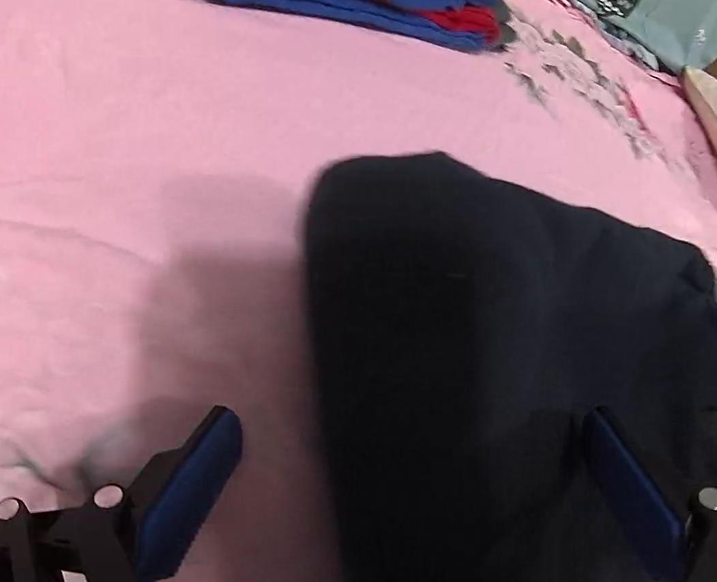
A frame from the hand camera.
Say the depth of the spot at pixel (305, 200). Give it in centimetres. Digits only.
16.7
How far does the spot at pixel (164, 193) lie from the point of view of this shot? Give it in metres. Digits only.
0.146
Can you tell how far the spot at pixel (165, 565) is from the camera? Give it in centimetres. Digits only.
6.2
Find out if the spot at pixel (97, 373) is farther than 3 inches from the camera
Yes.
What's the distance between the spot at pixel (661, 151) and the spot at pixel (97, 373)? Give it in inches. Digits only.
22.8
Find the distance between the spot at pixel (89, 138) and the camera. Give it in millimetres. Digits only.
144
